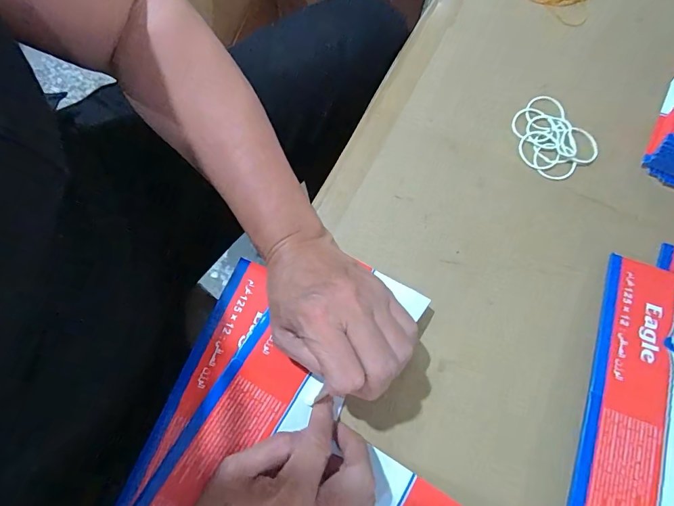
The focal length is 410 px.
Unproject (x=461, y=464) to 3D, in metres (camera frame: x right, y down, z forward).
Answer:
(0.087, 0.149, 0.292)

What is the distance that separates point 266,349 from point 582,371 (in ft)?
0.76

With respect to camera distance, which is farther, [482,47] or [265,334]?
[482,47]

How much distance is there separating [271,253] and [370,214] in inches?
3.93

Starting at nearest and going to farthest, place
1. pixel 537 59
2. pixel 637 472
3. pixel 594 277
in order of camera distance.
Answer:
pixel 637 472 → pixel 594 277 → pixel 537 59

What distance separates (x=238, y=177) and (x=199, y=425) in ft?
0.58

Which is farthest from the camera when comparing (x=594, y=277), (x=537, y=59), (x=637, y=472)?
(x=537, y=59)

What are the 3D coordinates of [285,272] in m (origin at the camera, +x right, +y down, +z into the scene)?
(-0.035, 0.013, 0.279)

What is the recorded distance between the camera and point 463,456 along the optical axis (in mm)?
294

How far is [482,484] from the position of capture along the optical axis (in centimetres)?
28.7

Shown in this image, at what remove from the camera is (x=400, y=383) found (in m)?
0.31

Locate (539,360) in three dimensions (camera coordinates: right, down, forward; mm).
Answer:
(152, 81, 311)

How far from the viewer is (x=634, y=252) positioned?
0.34 meters

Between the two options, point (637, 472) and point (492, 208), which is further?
point (492, 208)

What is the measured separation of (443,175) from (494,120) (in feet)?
0.25

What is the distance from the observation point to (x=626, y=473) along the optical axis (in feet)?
0.91

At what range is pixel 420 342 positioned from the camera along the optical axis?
0.32 meters

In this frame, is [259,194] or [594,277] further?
[594,277]

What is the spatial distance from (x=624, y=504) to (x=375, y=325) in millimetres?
207

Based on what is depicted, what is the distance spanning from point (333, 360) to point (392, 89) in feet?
0.86

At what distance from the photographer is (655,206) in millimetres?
352

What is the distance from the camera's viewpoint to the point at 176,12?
0.933 ft

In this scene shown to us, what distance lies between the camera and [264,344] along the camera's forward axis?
0.997ft
